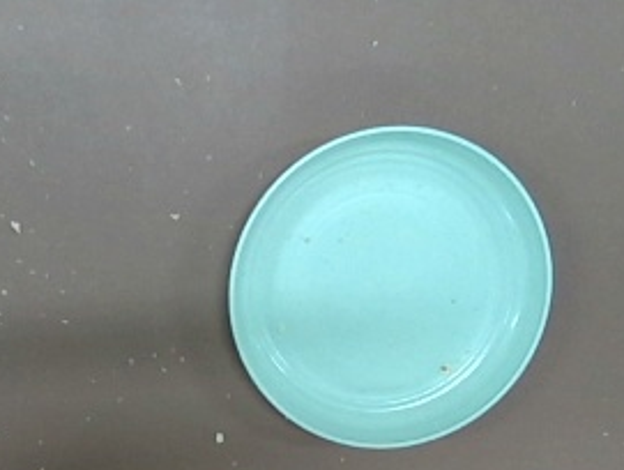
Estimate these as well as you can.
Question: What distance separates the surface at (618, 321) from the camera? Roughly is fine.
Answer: 0.61 m

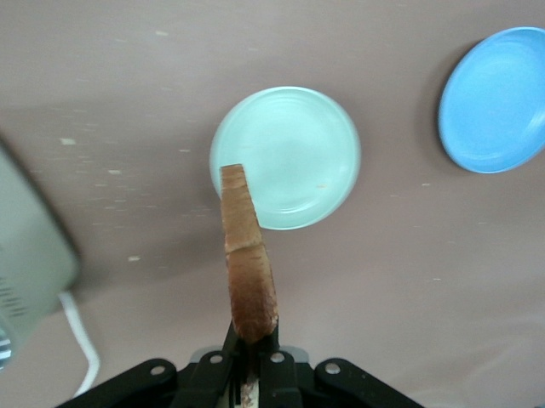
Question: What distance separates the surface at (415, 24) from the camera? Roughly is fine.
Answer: 0.43 m

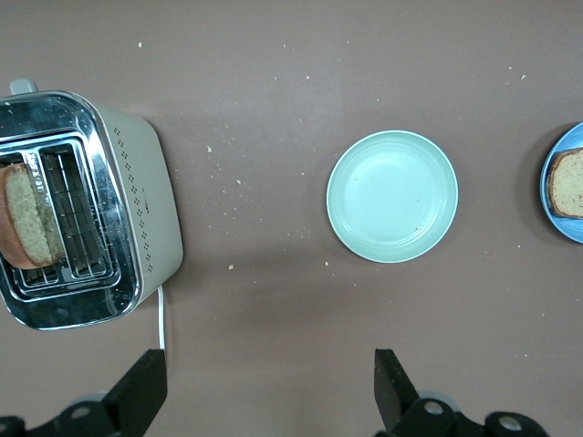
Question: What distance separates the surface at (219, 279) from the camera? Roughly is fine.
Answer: 0.56 m

